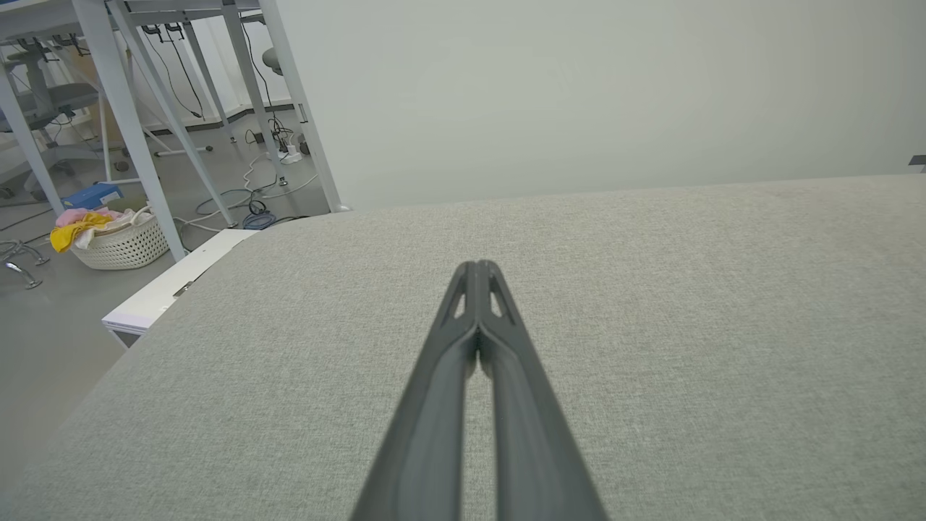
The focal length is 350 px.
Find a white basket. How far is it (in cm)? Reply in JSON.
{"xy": [126, 248], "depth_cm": 106.2}
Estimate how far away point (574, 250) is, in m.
0.34
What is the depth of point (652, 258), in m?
0.32
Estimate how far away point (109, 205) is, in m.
1.22
